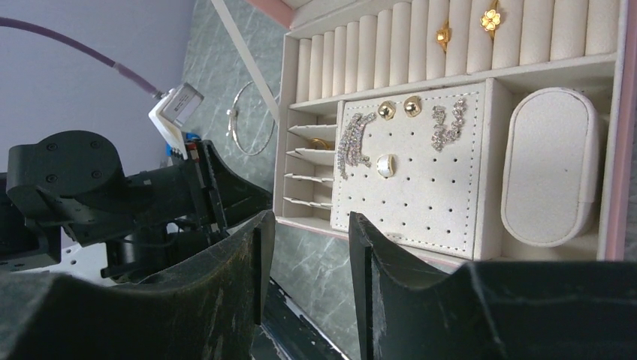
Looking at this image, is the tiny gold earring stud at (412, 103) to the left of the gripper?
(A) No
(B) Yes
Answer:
A
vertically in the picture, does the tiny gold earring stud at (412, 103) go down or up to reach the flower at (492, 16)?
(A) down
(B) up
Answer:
B
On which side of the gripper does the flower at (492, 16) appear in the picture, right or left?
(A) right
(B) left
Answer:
A
